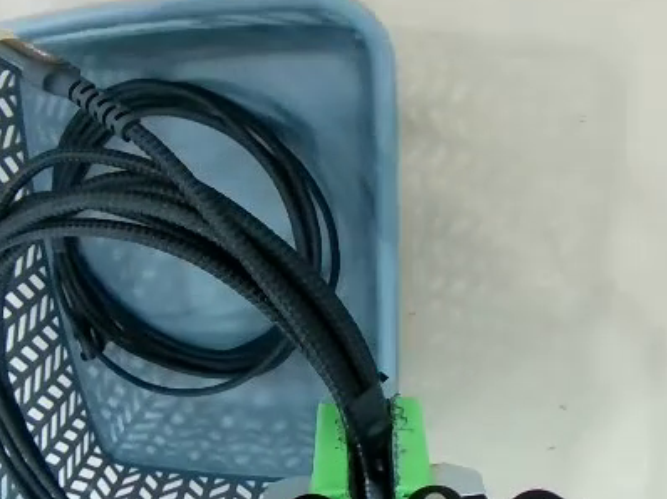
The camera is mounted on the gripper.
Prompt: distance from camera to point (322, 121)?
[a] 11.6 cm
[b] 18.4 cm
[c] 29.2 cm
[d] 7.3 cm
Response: [c] 29.2 cm

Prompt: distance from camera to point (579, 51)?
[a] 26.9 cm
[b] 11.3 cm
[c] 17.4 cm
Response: [a] 26.9 cm

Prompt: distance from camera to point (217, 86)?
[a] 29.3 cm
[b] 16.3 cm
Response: [a] 29.3 cm

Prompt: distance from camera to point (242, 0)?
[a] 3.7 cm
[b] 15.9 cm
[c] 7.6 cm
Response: [b] 15.9 cm

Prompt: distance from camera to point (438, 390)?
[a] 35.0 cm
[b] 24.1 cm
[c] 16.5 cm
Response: [a] 35.0 cm

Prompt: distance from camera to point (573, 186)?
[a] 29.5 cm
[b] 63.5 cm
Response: [a] 29.5 cm

